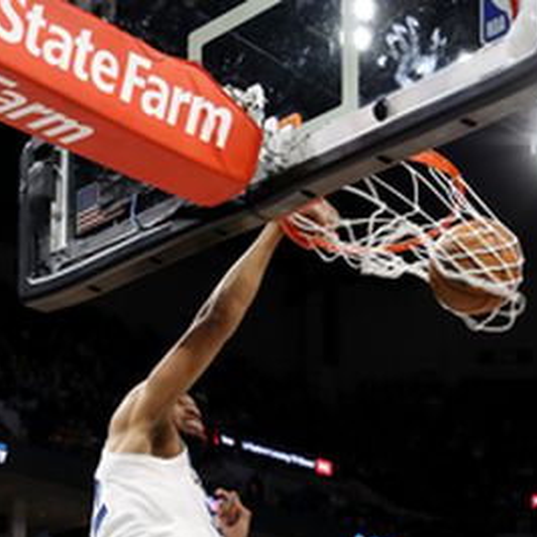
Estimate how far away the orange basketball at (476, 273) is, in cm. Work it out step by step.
Edges: (477, 217), (478, 316)
Physical span ~ 28.8 cm
Apparent span = sqrt((478 - 477)**2 + (316 - 217)**2) = 99 px
Focal length ~ 1710 px
Depth = focal length * physical span / apparent span = 1710 * 28.8 / 99 = 497.5 cm
